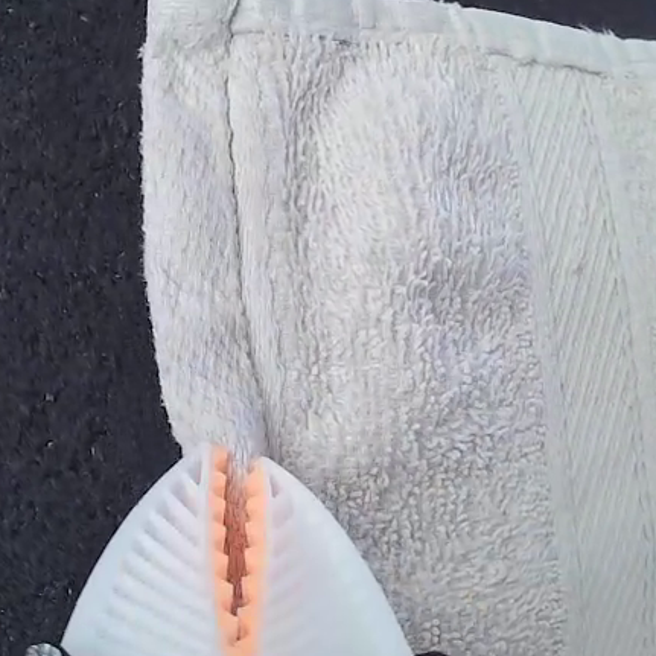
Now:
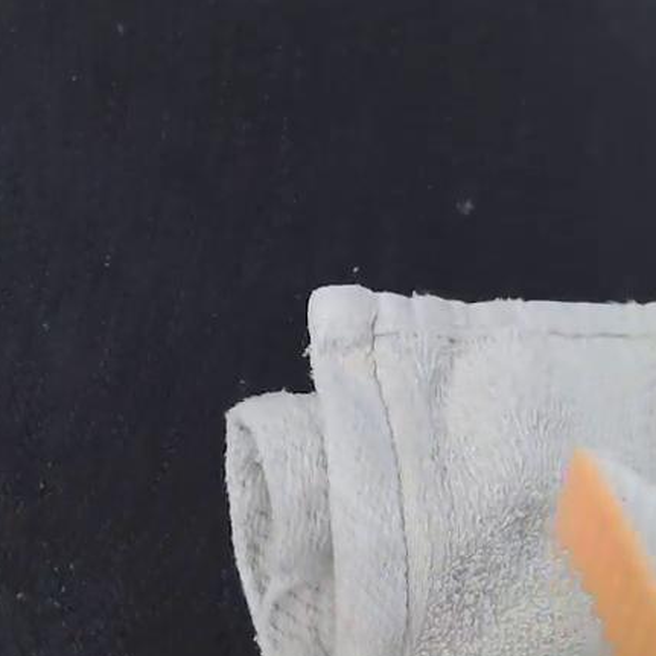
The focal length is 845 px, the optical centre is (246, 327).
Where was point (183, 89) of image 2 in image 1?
out of view
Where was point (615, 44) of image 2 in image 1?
out of view
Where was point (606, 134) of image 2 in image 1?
out of view
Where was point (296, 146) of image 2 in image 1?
out of view
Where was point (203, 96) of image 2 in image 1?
out of view
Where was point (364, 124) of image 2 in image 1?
out of view
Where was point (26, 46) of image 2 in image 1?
out of view
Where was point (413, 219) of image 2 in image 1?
out of view
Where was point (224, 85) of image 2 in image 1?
out of view
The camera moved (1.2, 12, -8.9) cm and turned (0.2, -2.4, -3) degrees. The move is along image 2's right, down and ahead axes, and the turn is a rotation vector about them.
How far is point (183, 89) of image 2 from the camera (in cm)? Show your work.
Same point in image 1: out of view, so can't triangulate
Depth ~ 19.7 cm
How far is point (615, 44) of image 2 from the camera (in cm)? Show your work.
Same point in image 1: out of view, so can't triangulate
Depth ~ 22.8 cm
